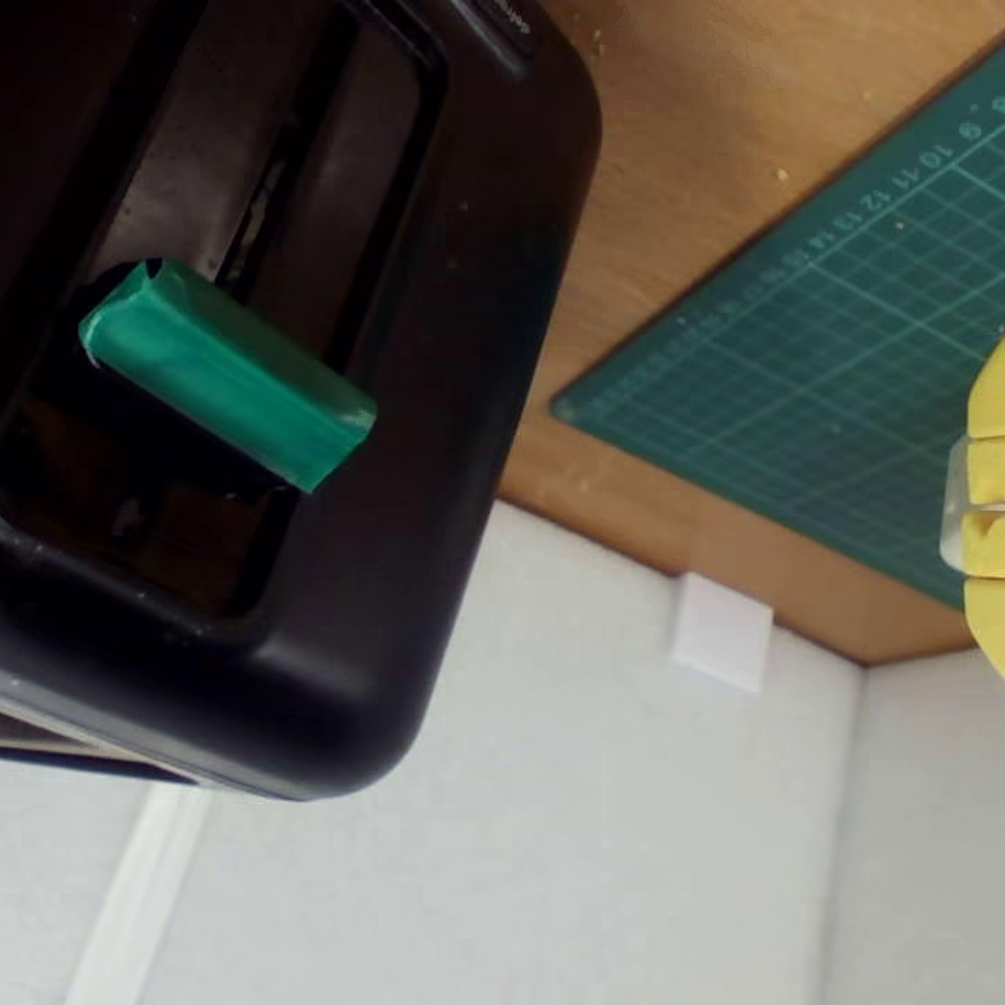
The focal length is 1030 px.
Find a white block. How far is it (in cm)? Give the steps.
Pixel: (723, 619)
Edges: (706, 674), (733, 590)
Size in pixels = √((733 - 706)² + (674 - 590)²) = 88 px
Actual size ≈ 6.8 cm
Distance = focal length × actual size / size in pixels = 1030 × 6.8 / 88 = 79.6 cm
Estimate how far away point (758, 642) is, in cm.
78.7
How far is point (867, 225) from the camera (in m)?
0.435
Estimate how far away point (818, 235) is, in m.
0.449
